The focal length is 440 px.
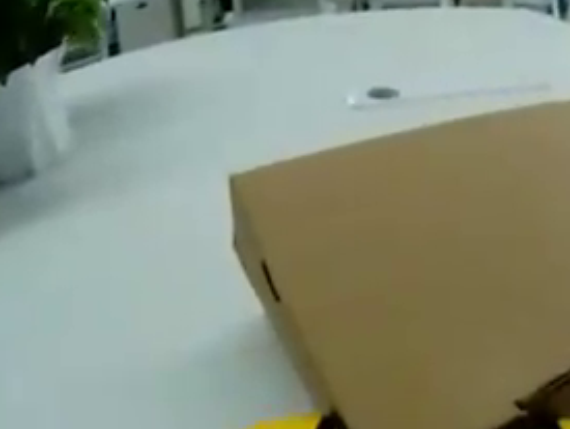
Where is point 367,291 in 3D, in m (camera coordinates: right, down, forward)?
(0.024, 0.023, 0.127)

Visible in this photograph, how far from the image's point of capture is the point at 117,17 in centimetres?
268.5

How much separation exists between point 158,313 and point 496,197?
216 mm

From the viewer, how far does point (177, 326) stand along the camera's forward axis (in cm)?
26.4

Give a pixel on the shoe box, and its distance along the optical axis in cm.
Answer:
(492, 255), 13.0 cm

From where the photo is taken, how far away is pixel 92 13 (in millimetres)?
517

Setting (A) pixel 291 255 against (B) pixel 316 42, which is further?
(B) pixel 316 42

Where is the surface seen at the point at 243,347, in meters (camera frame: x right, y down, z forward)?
(-0.027, 0.073, 0.243)

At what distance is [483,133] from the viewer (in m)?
0.197

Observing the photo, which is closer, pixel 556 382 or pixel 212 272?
pixel 556 382

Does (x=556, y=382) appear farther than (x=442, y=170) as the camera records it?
No

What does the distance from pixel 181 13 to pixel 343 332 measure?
3.511 m

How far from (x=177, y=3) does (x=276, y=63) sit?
274.6 centimetres

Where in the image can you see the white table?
(27, 318)

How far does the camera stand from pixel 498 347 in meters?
0.101

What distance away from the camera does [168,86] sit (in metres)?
0.668

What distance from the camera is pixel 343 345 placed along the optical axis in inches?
4.48

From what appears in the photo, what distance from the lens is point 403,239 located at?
5.68 inches

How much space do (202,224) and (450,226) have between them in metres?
0.235
